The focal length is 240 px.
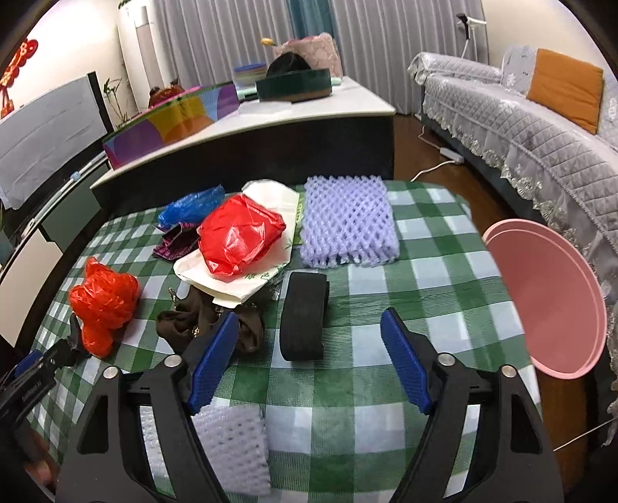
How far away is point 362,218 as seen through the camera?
0.221m

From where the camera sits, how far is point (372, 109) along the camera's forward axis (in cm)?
24.2

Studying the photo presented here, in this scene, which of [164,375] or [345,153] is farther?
[345,153]

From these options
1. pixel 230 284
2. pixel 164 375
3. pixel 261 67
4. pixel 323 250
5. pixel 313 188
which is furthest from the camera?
pixel 261 67

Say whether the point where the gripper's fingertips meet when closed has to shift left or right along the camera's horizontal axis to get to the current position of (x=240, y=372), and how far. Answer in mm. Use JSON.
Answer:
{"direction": "left", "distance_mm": 51}

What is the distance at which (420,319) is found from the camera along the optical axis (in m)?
0.160

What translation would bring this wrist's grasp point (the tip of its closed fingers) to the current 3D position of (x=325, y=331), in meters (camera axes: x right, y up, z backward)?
(0.011, -0.020, -0.040)

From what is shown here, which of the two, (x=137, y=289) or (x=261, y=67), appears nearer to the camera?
(x=137, y=289)

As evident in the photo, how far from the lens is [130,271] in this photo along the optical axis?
25.9 centimetres

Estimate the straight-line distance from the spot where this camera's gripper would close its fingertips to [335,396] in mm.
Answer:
58

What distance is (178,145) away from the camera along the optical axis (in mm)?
294

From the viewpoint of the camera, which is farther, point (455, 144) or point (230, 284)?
point (455, 144)

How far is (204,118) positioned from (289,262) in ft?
1.031

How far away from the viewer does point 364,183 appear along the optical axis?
0.273 m

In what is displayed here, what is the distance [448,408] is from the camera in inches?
1.90

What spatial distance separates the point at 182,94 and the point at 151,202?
19.9 cm

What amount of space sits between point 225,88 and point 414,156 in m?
1.014

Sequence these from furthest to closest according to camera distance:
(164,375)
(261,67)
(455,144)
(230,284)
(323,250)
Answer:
1. (455,144)
2. (261,67)
3. (323,250)
4. (230,284)
5. (164,375)

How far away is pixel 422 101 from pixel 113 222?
1811 mm

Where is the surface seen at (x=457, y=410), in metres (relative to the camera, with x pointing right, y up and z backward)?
(0.042, -0.044, -0.046)

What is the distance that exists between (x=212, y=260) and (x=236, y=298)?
47 mm

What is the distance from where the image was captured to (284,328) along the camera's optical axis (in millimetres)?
132

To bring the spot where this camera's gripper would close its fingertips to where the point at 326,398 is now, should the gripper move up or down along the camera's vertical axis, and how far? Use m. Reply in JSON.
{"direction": "down", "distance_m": 0.057}

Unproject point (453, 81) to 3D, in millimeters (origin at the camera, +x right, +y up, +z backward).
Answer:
(752, 892, -812)

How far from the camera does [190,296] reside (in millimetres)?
161

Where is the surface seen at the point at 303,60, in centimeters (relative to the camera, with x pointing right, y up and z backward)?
(-1.6, 56.5, -52.3)

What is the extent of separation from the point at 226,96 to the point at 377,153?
0.354 meters
